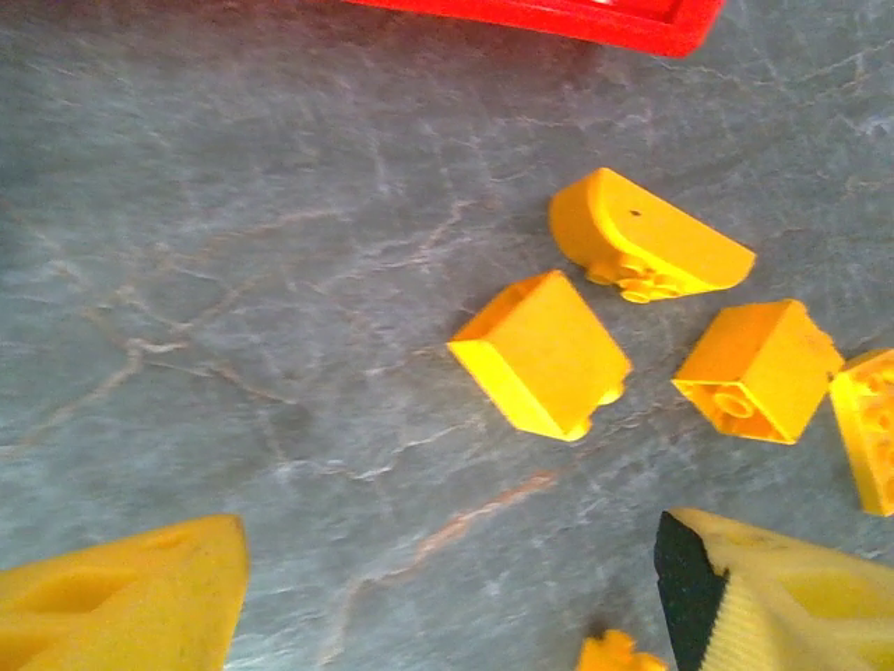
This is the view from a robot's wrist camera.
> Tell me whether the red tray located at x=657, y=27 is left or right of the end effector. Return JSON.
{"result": "right"}
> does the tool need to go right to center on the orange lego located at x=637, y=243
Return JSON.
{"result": true}
